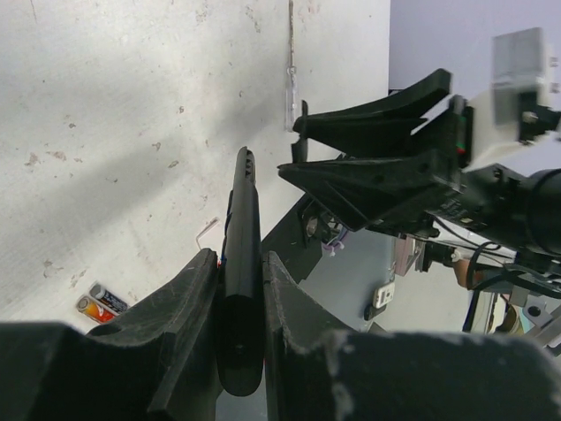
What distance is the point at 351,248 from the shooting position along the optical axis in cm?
73.9

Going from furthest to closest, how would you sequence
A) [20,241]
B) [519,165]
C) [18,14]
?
[519,165]
[20,241]
[18,14]

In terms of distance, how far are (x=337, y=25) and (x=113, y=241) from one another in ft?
1.28

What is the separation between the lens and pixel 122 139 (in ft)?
0.87

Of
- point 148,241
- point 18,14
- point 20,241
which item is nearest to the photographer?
point 18,14

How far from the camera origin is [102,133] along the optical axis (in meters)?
0.25

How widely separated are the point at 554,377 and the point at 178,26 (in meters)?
0.31

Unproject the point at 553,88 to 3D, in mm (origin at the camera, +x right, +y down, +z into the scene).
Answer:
(141, -63, 207)

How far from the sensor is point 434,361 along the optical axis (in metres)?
0.03

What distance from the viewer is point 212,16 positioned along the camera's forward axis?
1.023ft

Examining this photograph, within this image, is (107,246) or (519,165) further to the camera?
(519,165)

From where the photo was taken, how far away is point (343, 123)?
0.31m

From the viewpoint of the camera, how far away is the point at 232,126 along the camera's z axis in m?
0.37

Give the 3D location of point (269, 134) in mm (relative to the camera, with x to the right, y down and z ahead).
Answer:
(-12, -83, 423)

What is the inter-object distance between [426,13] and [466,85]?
142mm

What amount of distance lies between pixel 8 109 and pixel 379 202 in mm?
248

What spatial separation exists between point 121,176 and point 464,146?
0.24 m

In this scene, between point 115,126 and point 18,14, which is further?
point 115,126

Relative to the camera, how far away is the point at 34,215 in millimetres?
225

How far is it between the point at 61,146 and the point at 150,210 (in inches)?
3.51

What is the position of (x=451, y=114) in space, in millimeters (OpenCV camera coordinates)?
(114, -65, 266)

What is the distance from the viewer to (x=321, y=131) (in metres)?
0.33

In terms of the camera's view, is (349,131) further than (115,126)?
Yes
